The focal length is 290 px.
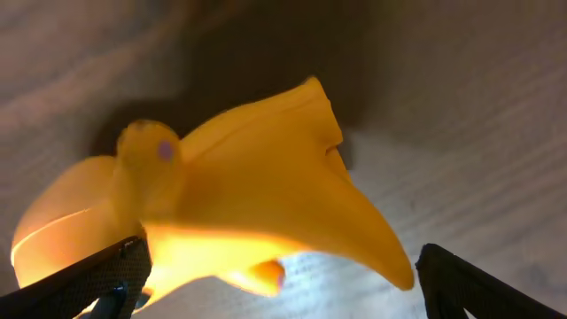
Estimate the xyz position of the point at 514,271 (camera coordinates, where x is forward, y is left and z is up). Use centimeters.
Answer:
(15.3, -12.5, -6.1)

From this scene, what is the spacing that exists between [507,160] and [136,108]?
7.30 inches

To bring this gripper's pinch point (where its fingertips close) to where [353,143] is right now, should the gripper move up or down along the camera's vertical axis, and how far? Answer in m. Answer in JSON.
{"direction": "up", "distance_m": 0.042}

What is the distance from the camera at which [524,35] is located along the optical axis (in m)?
0.125

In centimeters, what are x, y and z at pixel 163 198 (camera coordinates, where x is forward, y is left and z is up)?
(10.7, 4.4, -1.5)

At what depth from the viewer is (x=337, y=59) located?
13.3 centimetres

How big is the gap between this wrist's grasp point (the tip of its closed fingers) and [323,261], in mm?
73

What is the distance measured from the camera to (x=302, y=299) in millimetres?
167

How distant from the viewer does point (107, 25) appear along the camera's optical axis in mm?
136

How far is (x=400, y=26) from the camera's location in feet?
0.419

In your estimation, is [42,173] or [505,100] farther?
[42,173]

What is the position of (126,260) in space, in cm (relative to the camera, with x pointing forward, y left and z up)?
(8.5, 4.6, -3.1)

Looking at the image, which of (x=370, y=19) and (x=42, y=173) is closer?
(x=370, y=19)

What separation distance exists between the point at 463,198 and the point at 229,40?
5.50 inches

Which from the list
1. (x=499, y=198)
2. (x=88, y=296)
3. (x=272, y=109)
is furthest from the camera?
(x=499, y=198)

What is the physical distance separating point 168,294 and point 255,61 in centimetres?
14.4

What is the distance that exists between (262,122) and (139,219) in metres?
0.060

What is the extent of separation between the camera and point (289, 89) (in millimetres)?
138

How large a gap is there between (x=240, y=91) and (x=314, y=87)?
0.120ft

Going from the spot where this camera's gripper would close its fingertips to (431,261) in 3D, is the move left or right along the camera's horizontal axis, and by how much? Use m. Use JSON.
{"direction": "right", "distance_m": 0.047}

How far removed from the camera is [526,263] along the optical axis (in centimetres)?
15.1

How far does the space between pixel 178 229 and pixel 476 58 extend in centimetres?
14.7

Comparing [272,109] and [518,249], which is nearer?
[272,109]

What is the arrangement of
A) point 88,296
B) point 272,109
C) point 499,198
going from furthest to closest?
point 499,198 > point 272,109 > point 88,296

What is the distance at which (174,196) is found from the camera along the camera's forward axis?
0.108 meters

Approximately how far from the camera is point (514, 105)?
132 mm

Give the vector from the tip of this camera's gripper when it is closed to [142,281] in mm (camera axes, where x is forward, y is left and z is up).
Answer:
(1, 46, -6)
